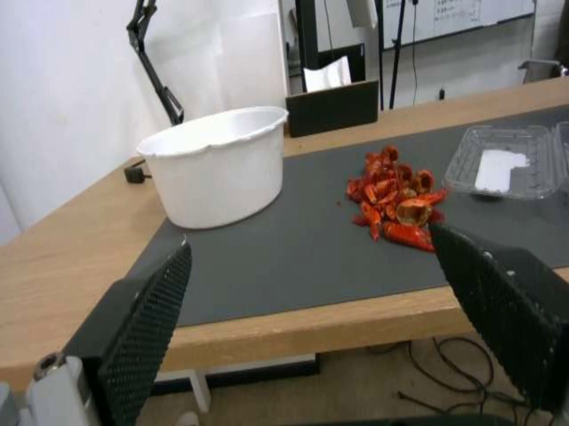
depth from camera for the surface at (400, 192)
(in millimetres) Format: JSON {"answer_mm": 380}
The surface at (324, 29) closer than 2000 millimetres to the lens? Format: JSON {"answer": false}
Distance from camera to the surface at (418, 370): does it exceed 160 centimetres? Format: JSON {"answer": false}
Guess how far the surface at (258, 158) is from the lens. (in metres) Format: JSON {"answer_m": 0.38}
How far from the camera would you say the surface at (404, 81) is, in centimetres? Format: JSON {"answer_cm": 276}
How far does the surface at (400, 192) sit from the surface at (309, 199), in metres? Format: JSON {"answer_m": 0.13}
